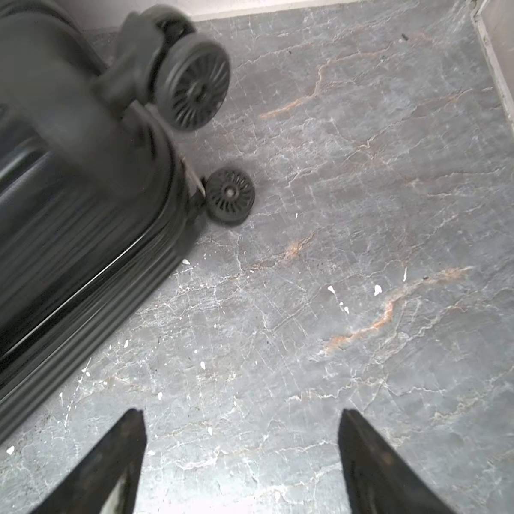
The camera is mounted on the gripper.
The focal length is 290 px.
Measured side to side, is the wheel near (x=230, y=188) larger than 100 mm? True or false?
=> False.
